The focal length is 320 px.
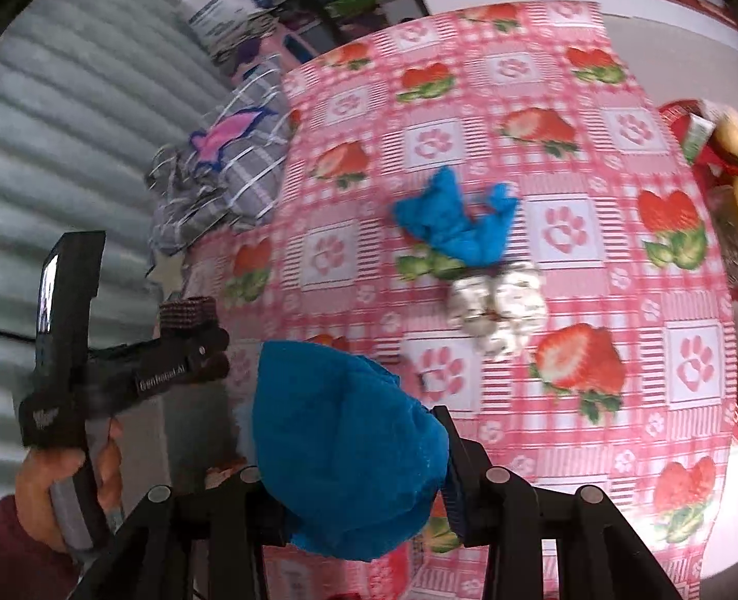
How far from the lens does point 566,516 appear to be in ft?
0.185

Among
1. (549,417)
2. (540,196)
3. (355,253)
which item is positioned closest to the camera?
(549,417)

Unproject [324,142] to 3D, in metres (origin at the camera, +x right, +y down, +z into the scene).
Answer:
(-0.062, -0.222, 0.408)

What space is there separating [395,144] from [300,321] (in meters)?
0.236

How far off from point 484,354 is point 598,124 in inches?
11.45

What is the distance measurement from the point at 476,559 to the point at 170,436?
1.077ft

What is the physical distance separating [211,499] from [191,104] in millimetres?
1451

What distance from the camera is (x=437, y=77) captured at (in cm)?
35.5

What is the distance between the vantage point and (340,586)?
0.356 feet

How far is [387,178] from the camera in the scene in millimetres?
344

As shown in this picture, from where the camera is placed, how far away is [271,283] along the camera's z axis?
37.6cm

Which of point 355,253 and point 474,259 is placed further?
point 355,253

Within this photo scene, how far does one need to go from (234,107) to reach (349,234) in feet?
1.124

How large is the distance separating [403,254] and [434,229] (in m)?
0.050

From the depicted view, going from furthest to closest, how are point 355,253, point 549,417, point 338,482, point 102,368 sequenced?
point 355,253, point 549,417, point 102,368, point 338,482

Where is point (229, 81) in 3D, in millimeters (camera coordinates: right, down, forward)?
(-649, -1048, 1143)

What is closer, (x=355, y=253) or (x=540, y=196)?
(x=540, y=196)

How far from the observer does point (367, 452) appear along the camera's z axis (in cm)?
7.0

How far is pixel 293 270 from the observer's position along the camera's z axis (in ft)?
1.197

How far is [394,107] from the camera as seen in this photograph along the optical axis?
14.64 inches

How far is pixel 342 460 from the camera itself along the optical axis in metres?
0.069

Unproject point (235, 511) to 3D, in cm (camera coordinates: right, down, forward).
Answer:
(-3.2, 4.8, 5.7)

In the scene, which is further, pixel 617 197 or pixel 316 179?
pixel 316 179
